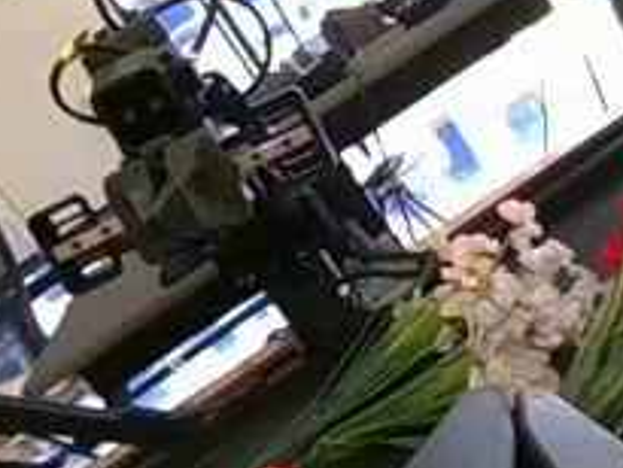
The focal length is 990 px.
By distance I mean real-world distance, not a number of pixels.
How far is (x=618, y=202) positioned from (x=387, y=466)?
0.928 feet

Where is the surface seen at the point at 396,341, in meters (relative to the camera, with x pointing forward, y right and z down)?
(0.693, 0.061, 0.076)

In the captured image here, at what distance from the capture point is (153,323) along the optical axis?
115.1 centimetres

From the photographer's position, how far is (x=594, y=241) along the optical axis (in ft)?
2.226

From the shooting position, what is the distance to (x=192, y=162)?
577 millimetres

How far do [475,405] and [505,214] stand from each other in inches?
25.82

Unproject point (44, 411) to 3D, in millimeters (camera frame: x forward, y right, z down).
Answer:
(789, -203, 138)

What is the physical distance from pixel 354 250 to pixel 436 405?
290mm

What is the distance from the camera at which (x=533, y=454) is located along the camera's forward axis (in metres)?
0.085

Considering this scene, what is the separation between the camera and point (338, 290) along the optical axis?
2.570ft

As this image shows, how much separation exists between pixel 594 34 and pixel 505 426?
329.0 centimetres

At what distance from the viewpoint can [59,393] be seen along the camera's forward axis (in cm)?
115.1

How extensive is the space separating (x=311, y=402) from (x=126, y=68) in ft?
0.908

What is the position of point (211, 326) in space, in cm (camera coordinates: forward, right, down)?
(116.0, -11.1, 10.7)

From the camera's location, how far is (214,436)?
0.792 metres

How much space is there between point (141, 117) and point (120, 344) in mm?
582

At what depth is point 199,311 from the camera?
115.6 centimetres

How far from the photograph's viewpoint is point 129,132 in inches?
24.30
